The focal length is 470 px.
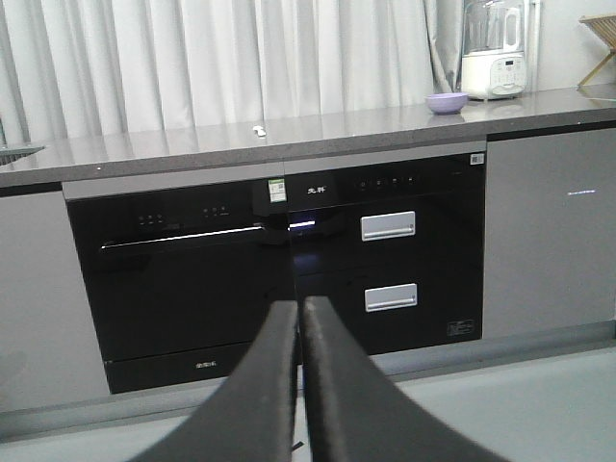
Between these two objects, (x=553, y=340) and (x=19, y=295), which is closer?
(x=19, y=295)

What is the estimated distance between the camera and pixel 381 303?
1.493 metres

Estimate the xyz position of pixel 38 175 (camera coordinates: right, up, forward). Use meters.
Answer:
(-0.668, 0.089, 1.241)

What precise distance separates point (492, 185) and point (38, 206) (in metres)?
1.265

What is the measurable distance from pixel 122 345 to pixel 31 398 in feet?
1.090

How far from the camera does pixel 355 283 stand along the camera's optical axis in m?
1.460

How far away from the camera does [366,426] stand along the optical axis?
0.218ft

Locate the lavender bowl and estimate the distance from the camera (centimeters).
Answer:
[446, 103], 150.8 centimeters

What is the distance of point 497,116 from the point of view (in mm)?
1393

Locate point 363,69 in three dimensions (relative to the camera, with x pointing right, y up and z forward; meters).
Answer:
(0.266, 0.562, 1.913)

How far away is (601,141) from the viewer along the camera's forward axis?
55.77 inches

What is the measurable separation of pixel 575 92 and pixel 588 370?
0.984 meters

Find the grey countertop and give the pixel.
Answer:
(318,130)

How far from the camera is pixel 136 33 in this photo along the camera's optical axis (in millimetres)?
1771

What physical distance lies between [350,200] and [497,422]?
29.83 inches

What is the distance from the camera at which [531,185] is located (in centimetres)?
143.2

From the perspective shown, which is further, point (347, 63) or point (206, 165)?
point (347, 63)

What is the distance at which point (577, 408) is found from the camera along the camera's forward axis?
1.388 meters

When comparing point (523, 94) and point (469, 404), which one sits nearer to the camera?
point (469, 404)
